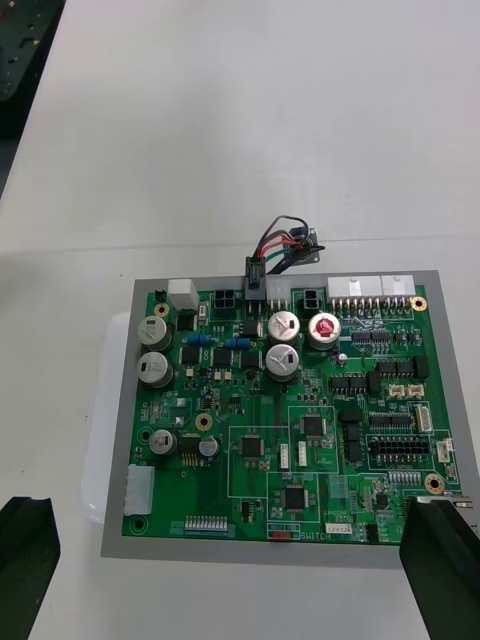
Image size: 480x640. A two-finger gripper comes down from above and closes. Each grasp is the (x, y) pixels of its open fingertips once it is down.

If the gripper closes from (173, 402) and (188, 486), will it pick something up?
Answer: Yes

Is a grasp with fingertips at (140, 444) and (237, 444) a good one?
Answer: Yes

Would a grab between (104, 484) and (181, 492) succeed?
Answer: Yes

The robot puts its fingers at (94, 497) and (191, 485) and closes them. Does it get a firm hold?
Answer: Yes

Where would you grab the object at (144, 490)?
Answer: [[110, 489], [174, 491]]

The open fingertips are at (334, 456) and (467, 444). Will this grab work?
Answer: Yes

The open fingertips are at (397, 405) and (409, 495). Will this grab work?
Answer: No

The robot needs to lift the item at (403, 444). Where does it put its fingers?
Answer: [[395, 419], [403, 479]]

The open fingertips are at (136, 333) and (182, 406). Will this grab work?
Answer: No

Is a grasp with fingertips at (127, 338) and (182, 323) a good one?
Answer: No

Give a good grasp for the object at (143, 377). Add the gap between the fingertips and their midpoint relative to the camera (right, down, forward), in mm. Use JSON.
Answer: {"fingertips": [[119, 382], [197, 361]], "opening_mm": 47, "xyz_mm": [-44, 29, 227]}

